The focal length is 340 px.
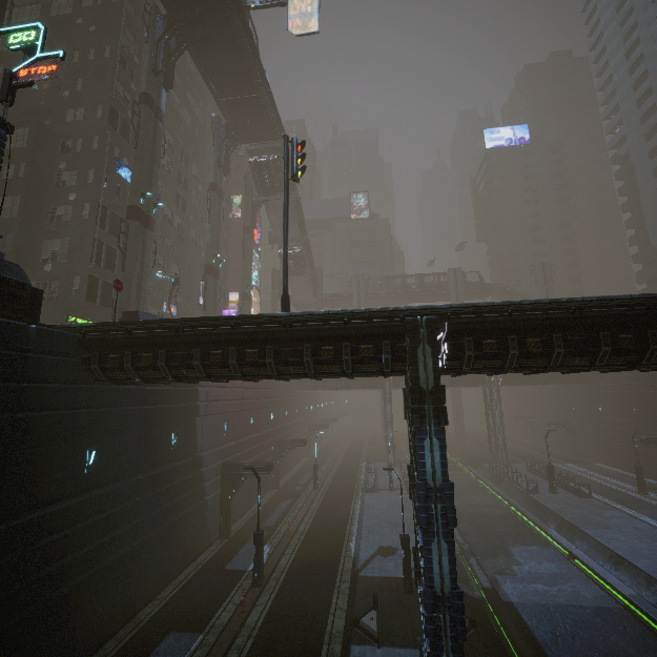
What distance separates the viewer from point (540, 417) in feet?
191

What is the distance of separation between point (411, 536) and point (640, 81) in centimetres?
7355

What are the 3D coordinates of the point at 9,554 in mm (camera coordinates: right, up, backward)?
(-9527, -6754, -10133)

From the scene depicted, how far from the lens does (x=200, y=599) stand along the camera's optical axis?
16.2 meters

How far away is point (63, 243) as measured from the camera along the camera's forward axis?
25.8 meters

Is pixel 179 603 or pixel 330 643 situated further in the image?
pixel 179 603

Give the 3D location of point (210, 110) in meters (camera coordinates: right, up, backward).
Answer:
(-17.44, 32.36, -49.79)

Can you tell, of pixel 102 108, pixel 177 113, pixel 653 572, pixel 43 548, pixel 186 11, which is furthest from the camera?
pixel 177 113

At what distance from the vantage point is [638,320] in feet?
33.4

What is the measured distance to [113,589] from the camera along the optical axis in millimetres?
14046

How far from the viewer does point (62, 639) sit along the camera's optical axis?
11.8 metres

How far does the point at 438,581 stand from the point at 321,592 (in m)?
9.11

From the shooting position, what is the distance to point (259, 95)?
32.7 m

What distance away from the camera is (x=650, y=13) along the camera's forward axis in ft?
160

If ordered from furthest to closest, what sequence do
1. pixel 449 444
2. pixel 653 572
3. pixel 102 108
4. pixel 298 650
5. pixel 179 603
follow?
pixel 449 444, pixel 102 108, pixel 653 572, pixel 179 603, pixel 298 650

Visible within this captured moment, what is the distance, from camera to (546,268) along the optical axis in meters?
55.3

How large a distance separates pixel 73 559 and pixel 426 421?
13.4 metres

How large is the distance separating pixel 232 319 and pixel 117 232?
23432 mm

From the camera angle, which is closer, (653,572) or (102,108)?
(653,572)

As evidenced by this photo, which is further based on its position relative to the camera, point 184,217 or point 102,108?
point 184,217

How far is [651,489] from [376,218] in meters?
65.5

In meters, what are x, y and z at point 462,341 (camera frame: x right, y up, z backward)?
(4.39, -0.40, -11.02)

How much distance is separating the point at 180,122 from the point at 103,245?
24.5 meters
